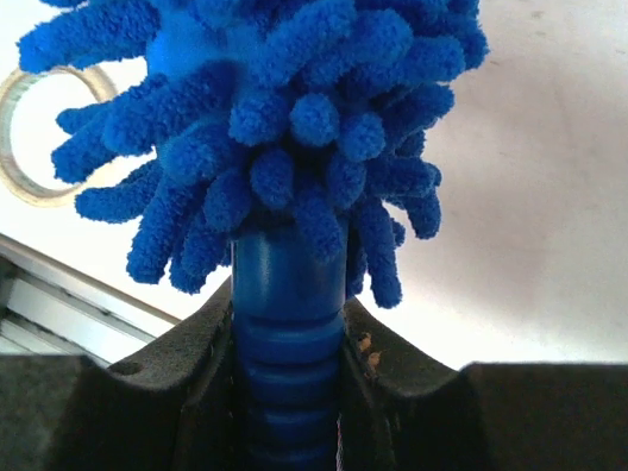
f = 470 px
Prompt: What's farther from the viewpoint: pixel (x=31, y=396) or pixel (x=370, y=227)?
Response: pixel (x=370, y=227)

Prompt: Assess if pixel (x=450, y=10) is at a larger distance from the camera than pixel (x=547, y=250).
Response: no

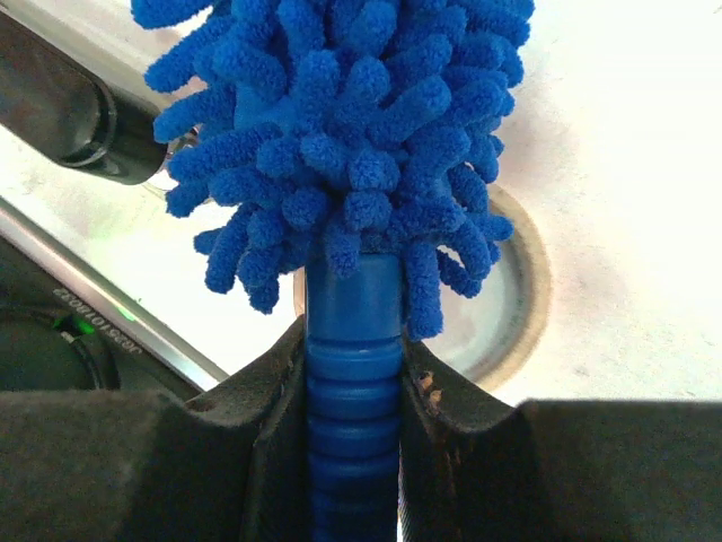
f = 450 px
Prompt: What's farther from the viewpoint: pixel (x=223, y=129) or pixel (x=434, y=449)?
Response: pixel (x=223, y=129)

Prompt: Assess if pixel (x=295, y=480) is at a larger distance from the camera than pixel (x=33, y=224).
Response: no

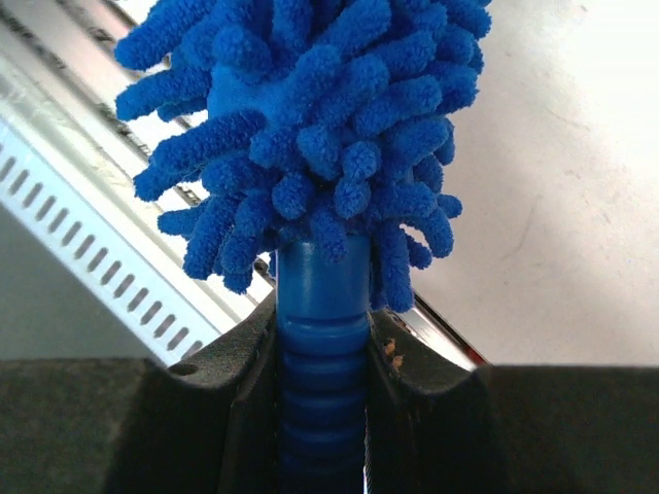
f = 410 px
Prompt: What's farther from the viewpoint: pixel (x=136, y=217) or pixel (x=461, y=77)?
Response: pixel (x=136, y=217)

Prompt: Assess if pixel (x=657, y=203) is at a larger distance from the camera than pixel (x=336, y=469).
Response: yes

